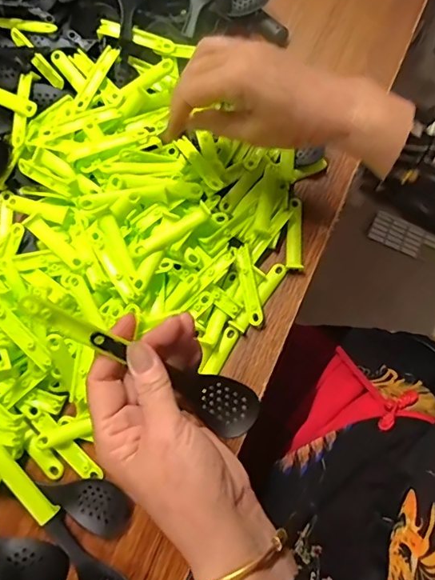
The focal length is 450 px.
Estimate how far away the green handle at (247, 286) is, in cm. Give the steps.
Opposite edges: (239, 246), (258, 328)
Actual size parallel to the image plane ≈ 7.8 cm
Size in pixels = √((258 - 239)² + (328 - 246)²) = 84 px
Depth = focal length × actual size / size in pixels = 450 × 7.8 / 84 = 41.8 cm
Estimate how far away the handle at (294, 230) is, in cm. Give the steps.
Opposite edges: (293, 198), (294, 271)
Actual size parallel to the image plane ≈ 7.0 cm
Size in pixels = √((294 - 293)² + (271 - 198)²) = 73 px
Depth = focal length × actual size / size in pixels = 450 × 7.0 / 73 = 43.2 cm
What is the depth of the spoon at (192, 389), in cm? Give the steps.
Opposite edges: (31, 294), (247, 433)
Actual size parallel to the image plane ≈ 16.9 cm
Size in pixels = √((247 - 31)² + (433 - 294)²) = 257 px
Depth = focal length × actual size / size in pixels = 450 × 16.9 / 257 = 29.6 cm
